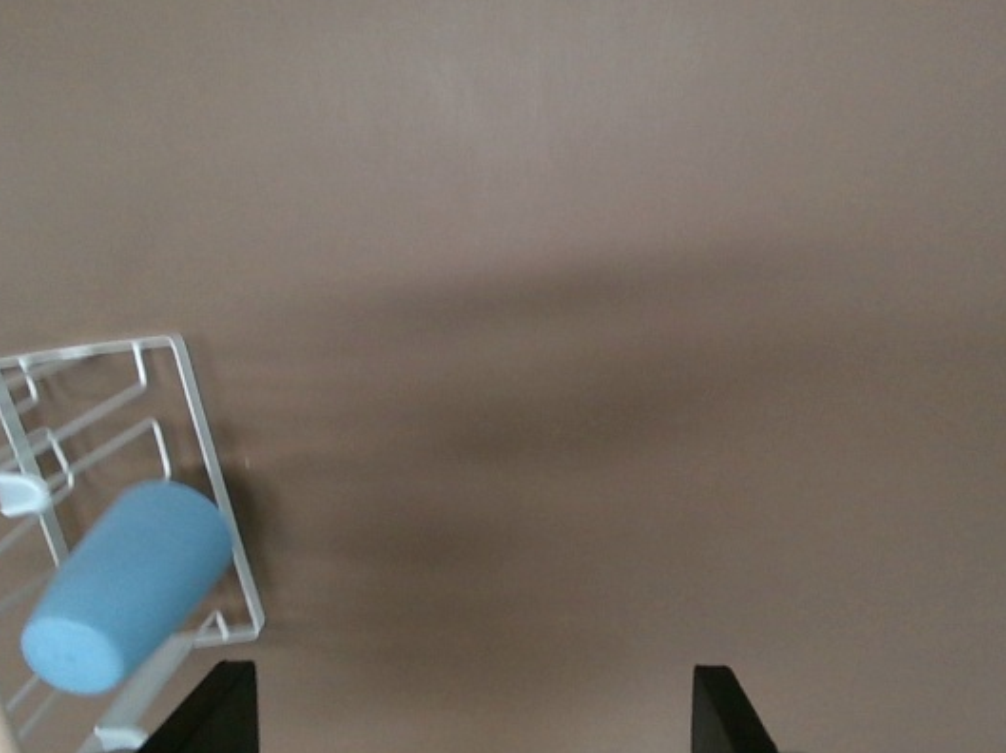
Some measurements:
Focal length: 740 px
> Quick check: width of the light-blue cup at 153,556? Give it in cm. Digits only.
7.1
> From this vantage point, how far off is the light-blue cup at 153,556? Give it in cm. Digits only.
42.2
